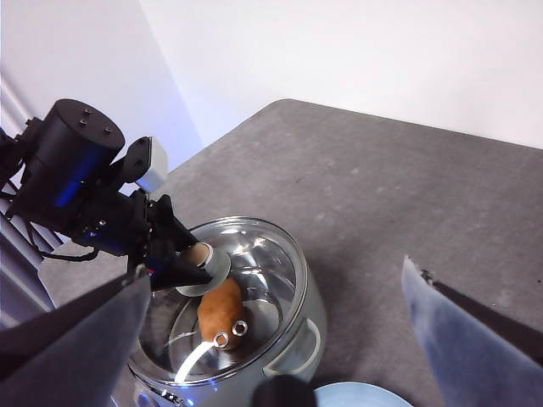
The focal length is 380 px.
**Question:** What's the forward offset of the lid at x=267, y=270 from the fingertips along the tool axis?
[a] 17.5 centimetres
[b] 3.9 centimetres
[c] 36.8 centimetres
[d] 8.3 centimetres
**Answer:** [c] 36.8 centimetres

**Question:** Quick one: lateral offset from the jaws to the potato at x=218, y=309?
[a] left: 7.3 centimetres
[b] right: 7.3 centimetres
**Answer:** [a] left: 7.3 centimetres

**Question:** The potato at x=218, y=309: still ahead of the fingertips after they advance 68 centimetres in the direction they face?
[a] No
[b] Yes
**Answer:** [a] No

**Question:** What direction, left or right, puts the gripper in line with the lid at x=267, y=270?
[a] right
[b] left
**Answer:** [b] left

**Question:** Homework: in the wrist camera image, how far above or below the gripper axis is the potato at x=218, y=309?
[a] up: 22.1 centimetres
[b] down: 22.1 centimetres
**Answer:** [b] down: 22.1 centimetres

